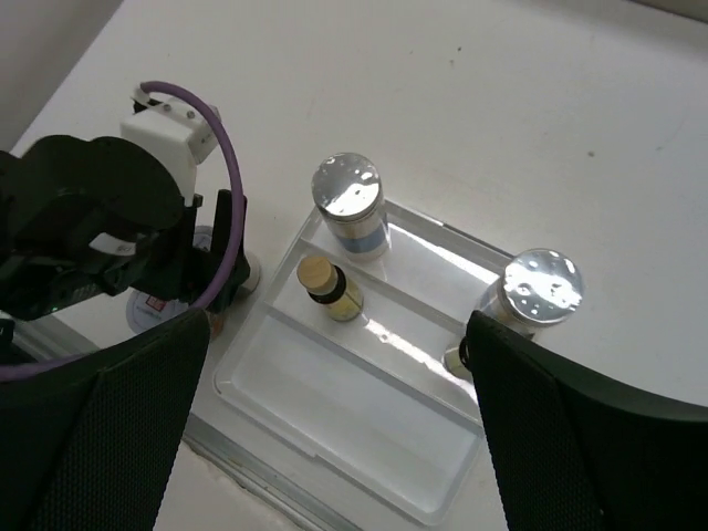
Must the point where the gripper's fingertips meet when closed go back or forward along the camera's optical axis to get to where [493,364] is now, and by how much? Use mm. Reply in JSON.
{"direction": "back", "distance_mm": 28}

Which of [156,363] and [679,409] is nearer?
[679,409]

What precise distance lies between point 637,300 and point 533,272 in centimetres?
21.2

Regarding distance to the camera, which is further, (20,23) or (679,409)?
(20,23)

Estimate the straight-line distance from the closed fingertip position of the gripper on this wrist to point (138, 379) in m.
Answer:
0.065

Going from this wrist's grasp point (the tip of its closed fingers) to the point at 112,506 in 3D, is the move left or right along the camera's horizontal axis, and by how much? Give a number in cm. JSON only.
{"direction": "left", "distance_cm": 4.6}

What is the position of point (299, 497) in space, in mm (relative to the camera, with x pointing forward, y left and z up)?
(450, 58, -235)

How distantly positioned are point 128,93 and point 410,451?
0.605 metres

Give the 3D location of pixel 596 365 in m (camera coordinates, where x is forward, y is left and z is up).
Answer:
(0.439, -0.248, -0.095)

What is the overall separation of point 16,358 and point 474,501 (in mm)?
558

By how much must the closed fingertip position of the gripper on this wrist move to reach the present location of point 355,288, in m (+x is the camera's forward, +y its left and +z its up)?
(0.292, -0.008, 0.000)

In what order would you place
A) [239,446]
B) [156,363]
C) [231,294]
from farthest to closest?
[239,446]
[231,294]
[156,363]

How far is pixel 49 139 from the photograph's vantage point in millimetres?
207

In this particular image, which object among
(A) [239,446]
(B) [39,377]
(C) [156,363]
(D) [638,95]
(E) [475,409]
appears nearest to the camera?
(B) [39,377]

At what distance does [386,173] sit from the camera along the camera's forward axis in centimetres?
52.5

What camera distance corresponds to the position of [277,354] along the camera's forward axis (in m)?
0.483

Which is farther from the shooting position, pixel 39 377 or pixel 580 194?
pixel 580 194

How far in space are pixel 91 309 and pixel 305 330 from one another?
0.281 meters

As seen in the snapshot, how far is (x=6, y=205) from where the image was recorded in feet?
0.708

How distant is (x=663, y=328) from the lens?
438 mm

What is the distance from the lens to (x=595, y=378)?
0.089 metres

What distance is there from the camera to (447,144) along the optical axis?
0.523m

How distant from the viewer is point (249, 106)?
0.577m

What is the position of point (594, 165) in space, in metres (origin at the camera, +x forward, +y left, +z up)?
(0.490, -0.274, 0.122)

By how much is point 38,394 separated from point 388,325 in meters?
0.409

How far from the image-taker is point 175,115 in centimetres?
30.5

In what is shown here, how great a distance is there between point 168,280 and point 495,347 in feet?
0.959
